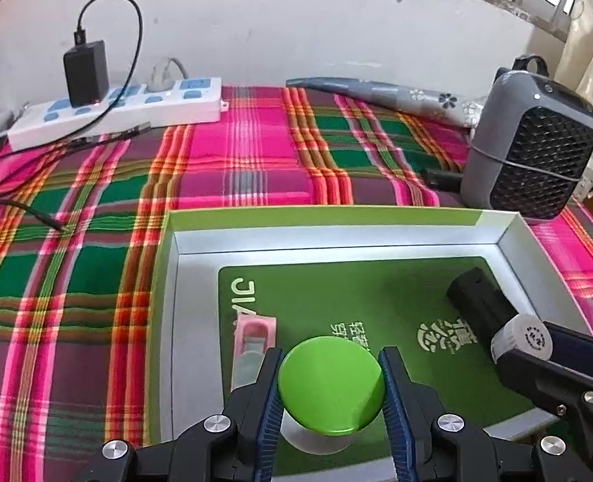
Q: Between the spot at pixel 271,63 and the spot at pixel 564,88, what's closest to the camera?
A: The spot at pixel 564,88
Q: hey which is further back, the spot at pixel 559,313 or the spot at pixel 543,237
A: The spot at pixel 543,237
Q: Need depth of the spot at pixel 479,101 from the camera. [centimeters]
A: 38 centimetres
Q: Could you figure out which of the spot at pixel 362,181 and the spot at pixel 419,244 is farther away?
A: The spot at pixel 362,181
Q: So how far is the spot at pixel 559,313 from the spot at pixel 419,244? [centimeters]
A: 11 centimetres
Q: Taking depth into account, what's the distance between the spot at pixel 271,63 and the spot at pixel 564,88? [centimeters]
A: 43 centimetres
